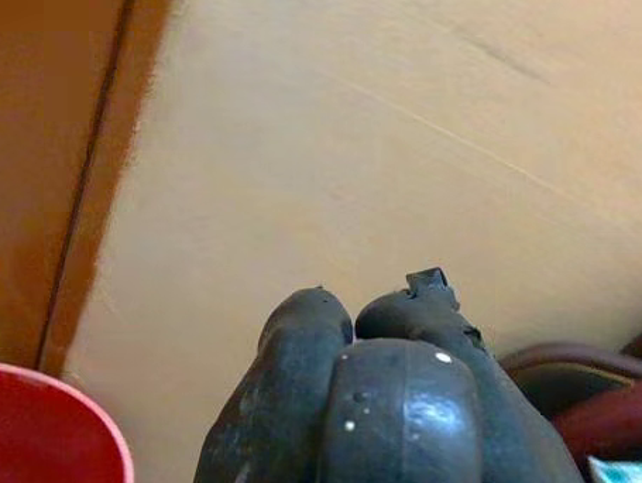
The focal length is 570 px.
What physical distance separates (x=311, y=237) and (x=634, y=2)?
329mm

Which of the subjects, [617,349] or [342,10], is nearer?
[342,10]

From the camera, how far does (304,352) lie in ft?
0.219

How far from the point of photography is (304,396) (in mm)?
62

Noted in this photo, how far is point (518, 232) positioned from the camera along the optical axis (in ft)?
1.767

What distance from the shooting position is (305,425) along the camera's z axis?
0.198ft

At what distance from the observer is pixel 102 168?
1.816 feet

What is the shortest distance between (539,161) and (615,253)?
0.123 m

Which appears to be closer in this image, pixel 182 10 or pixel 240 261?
pixel 182 10

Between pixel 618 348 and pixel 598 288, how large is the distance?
0.255 feet

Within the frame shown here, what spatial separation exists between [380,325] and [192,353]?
2.028 feet

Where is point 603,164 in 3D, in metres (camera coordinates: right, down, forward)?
(0.244, -0.066, 0.501)

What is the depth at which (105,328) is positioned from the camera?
0.667 m

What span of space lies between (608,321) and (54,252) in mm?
584

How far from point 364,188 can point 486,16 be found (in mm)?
174

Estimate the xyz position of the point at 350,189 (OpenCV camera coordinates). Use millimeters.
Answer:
(27, -48, 539)

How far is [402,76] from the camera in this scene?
0.485 metres

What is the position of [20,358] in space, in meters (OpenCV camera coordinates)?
(-0.378, 0.146, 0.704)

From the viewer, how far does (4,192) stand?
0.583 meters

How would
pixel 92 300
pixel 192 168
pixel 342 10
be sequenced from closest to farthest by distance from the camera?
1. pixel 342 10
2. pixel 192 168
3. pixel 92 300

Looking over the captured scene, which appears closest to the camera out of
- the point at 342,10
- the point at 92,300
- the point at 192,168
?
the point at 342,10

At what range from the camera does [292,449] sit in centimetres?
5.9
